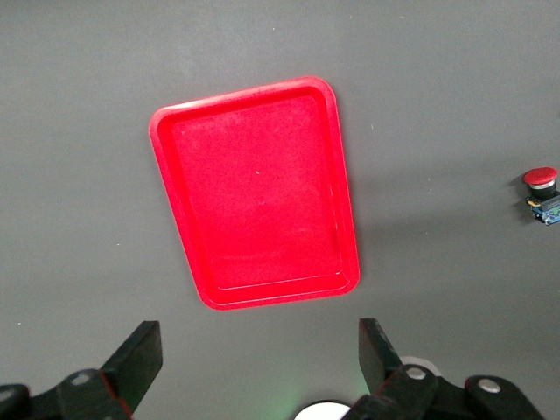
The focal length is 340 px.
Measured from the fingertips, the red tray at (255, 192) is 37.0 cm away.
